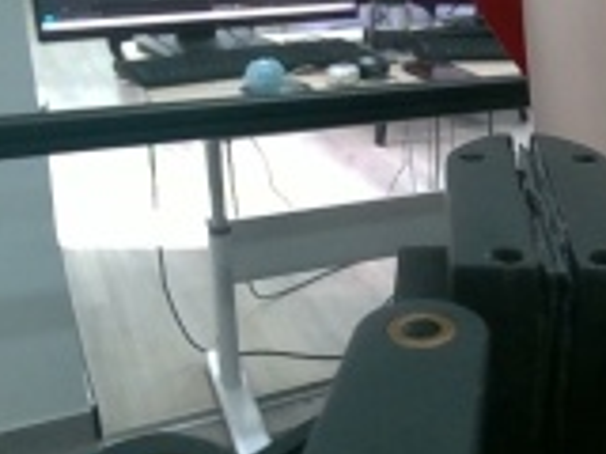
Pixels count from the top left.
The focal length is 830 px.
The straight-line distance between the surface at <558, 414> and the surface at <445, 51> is 61 in.
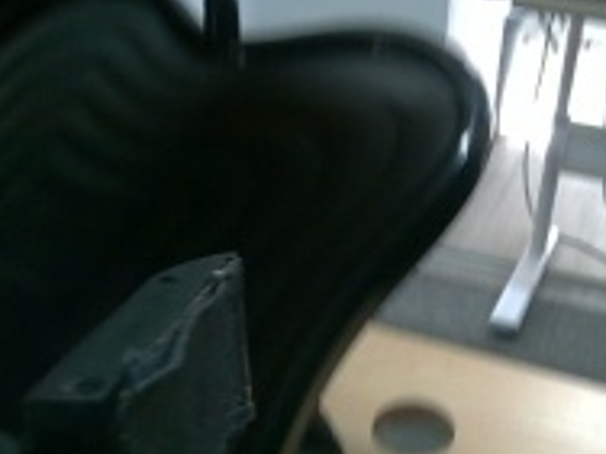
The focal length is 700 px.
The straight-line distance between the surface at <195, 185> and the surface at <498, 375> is 10 in.
